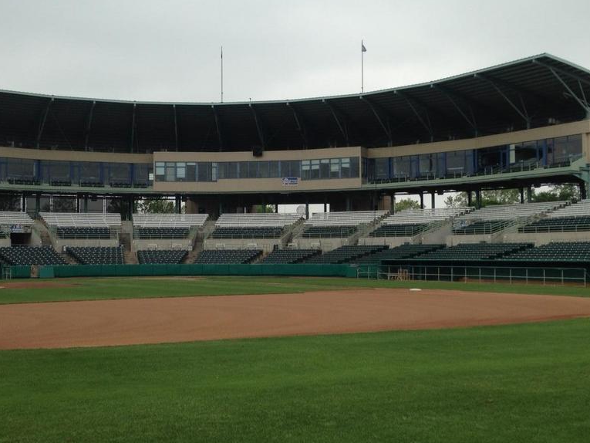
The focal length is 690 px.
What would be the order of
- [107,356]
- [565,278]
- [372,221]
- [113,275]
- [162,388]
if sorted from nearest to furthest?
[162,388], [107,356], [565,278], [113,275], [372,221]

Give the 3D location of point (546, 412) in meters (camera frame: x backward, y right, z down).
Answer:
(-8.75, 3.16, 2.40)

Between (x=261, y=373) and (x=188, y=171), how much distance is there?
2718 inches

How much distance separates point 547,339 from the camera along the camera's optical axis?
16172 mm

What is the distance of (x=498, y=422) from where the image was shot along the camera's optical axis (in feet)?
27.3

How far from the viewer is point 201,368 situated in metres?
12.5

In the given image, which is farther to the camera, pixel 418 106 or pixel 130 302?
pixel 418 106

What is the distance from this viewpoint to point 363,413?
28.9ft

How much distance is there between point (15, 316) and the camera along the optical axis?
77.6 feet

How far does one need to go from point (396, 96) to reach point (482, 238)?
1776 cm

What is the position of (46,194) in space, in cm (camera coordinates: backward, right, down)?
(-7915, -2856, -306)

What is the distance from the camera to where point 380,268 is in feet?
184

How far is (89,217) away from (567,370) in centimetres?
7100

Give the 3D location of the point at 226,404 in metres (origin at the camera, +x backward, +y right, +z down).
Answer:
(-9.32, -0.92, 2.47)

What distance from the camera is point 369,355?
1402cm

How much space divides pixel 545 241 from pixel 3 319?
4221 centimetres

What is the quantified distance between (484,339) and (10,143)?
7029 cm

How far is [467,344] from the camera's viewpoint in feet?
51.1

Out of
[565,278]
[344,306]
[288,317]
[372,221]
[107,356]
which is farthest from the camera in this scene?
[372,221]

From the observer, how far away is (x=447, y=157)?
7176cm

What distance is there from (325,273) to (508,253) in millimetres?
15698

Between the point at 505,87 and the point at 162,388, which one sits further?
the point at 505,87
